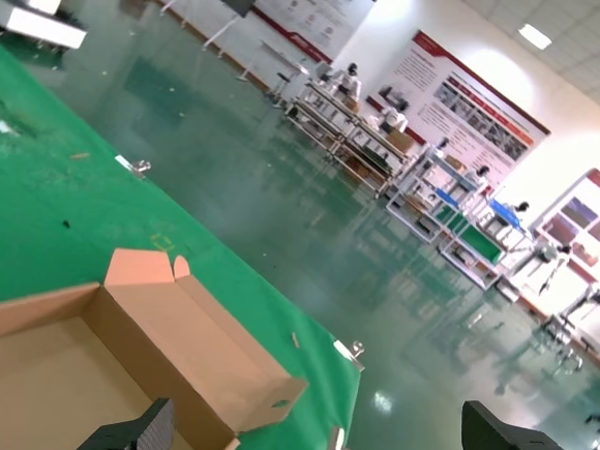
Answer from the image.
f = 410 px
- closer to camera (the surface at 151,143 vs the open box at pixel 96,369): The open box at pixel 96,369
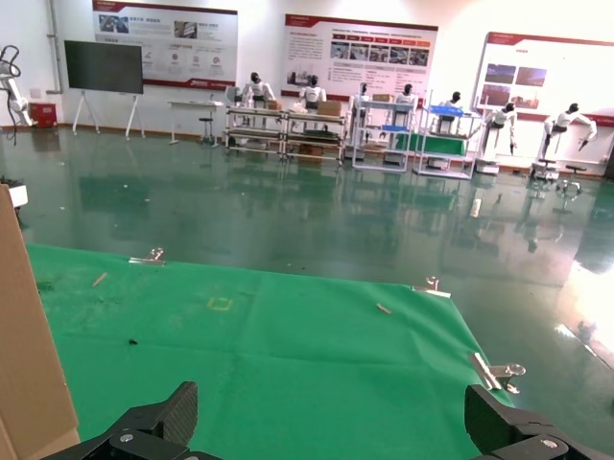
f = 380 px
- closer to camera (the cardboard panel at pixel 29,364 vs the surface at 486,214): The cardboard panel at pixel 29,364
